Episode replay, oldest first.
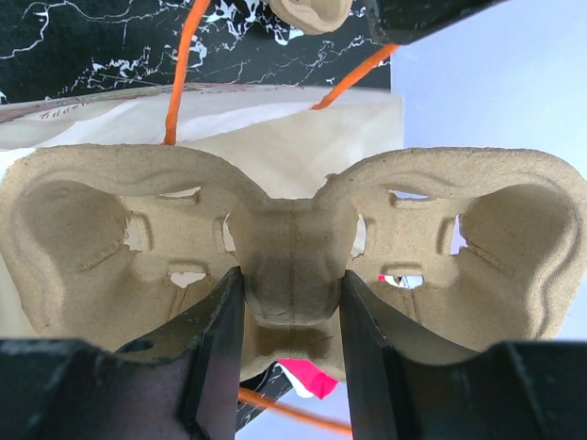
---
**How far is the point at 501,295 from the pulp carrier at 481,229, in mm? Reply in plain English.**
Best guess: 28 millimeters.

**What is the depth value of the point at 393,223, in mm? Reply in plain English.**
The camera is 163 millimeters from the point at 393,223.

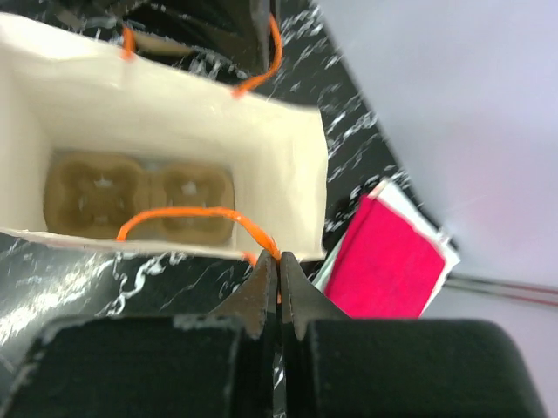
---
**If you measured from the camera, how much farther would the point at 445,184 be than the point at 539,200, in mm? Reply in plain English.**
It's 120 millimeters deeper.

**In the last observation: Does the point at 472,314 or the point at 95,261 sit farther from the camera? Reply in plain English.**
The farther one is the point at 472,314.

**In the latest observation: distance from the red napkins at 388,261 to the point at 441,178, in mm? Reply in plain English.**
The distance is about 199 millimeters.

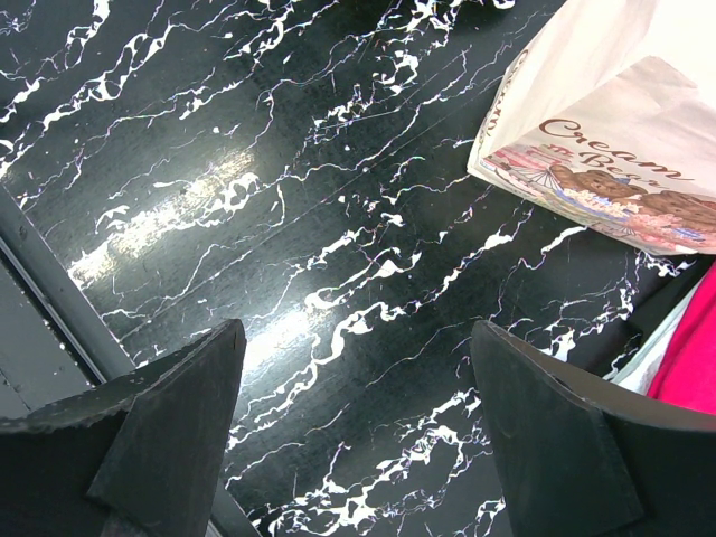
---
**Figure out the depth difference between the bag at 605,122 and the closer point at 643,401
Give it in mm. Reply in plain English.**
I'd say 139 millimeters.

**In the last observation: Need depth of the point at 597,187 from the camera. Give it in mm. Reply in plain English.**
Roughly 310 millimeters.

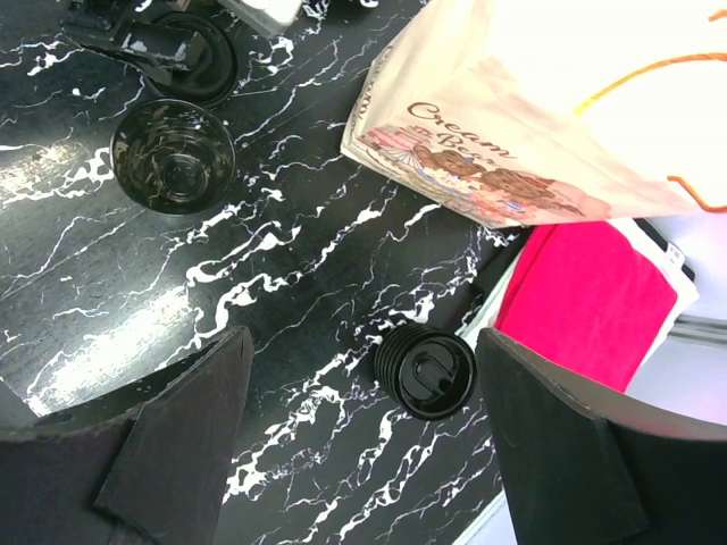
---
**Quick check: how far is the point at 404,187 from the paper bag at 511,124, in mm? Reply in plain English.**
229 millimeters or so.

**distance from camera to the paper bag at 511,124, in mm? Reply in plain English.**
Its depth is about 277 millimeters.

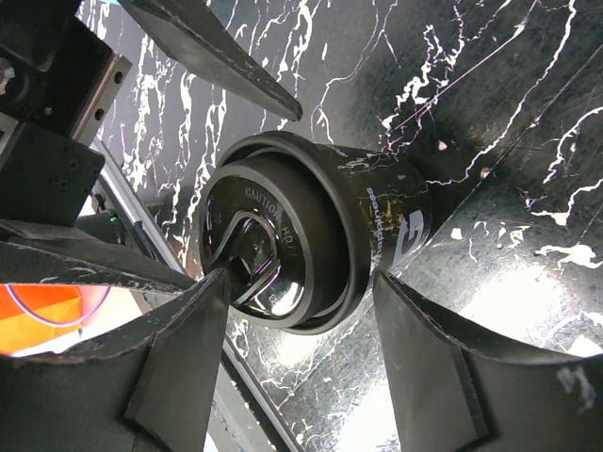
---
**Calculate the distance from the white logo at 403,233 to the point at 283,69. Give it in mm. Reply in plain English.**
Roughly 167 millimeters in a straight line.

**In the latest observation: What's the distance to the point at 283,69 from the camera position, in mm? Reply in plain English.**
Close to 269 millimeters.

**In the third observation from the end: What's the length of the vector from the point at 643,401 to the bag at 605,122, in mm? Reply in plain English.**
Somewhere around 186 millimeters.

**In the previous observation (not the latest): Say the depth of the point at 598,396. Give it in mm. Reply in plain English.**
About 86 millimeters.

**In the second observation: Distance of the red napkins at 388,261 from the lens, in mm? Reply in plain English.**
Somewhere near 616 millimeters.

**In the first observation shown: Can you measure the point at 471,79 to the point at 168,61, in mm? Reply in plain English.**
roughly 388 millimeters

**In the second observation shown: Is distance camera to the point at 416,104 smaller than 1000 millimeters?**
yes

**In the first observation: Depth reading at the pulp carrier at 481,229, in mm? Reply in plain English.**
Maybe 157 millimeters.

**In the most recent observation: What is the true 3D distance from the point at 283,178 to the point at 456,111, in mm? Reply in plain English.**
Approximately 111 millimeters.

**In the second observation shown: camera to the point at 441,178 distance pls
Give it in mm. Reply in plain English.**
Approximately 659 millimeters.

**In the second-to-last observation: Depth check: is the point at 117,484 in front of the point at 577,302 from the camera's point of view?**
yes

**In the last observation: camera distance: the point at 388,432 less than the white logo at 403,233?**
no

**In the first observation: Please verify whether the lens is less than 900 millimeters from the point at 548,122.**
yes

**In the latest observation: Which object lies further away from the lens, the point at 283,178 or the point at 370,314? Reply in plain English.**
Probably the point at 370,314.

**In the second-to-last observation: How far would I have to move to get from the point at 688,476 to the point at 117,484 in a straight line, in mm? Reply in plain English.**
That's roughly 79 millimeters.

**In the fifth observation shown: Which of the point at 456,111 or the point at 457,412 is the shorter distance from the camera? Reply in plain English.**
Going with the point at 457,412.

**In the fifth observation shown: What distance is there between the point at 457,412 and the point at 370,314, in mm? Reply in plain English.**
I'd say 189 millimeters.

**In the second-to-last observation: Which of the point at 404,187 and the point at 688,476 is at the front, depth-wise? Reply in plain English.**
The point at 688,476 is closer.

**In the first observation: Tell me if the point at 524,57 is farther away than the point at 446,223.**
yes

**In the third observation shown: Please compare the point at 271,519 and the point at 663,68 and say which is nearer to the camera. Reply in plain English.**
It's the point at 663,68.

